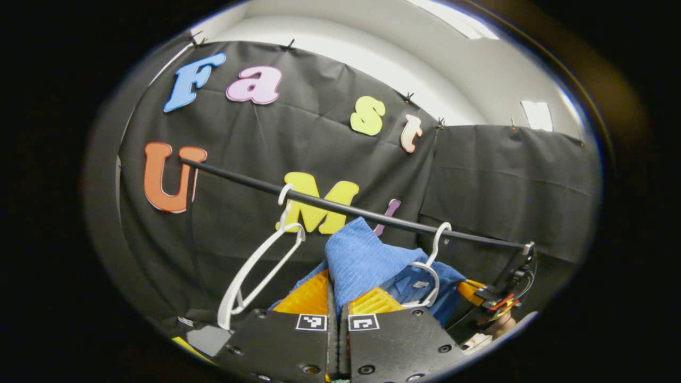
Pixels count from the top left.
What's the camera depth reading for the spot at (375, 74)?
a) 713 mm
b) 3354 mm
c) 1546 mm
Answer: a
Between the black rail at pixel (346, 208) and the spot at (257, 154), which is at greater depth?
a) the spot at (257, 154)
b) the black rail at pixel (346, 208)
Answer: a
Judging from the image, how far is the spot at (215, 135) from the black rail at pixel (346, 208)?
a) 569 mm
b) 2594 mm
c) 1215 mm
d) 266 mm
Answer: a
